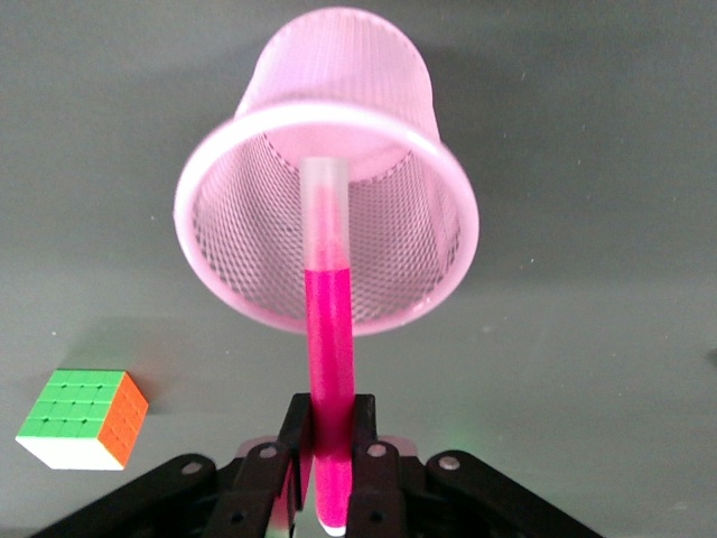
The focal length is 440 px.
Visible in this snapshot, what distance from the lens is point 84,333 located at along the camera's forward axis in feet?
1.073

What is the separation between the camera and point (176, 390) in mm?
386

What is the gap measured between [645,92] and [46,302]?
1.242 ft

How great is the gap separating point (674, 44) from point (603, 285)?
14.8 centimetres

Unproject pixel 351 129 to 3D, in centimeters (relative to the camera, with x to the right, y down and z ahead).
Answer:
(-0.5, -6.8, 20.4)

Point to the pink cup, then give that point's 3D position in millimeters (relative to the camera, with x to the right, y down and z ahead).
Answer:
(336,67), at (-7, -58, 122)

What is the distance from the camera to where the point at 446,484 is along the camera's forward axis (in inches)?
4.08

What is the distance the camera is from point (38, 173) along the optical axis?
0.746 feet

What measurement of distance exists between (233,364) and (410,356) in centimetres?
14.4

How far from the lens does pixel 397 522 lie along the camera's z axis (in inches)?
3.29

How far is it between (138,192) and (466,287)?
0.204 meters

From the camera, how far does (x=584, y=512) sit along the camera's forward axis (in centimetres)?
60.9

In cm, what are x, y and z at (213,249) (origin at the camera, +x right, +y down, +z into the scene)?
(-4.9, -0.8, 14.4)

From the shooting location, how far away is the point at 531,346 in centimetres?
33.2

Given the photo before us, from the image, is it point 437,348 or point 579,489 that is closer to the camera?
point 437,348

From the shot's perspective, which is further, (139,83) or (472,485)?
(139,83)

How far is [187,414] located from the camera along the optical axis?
417mm

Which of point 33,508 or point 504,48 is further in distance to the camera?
point 33,508

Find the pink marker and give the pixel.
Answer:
[331,370]
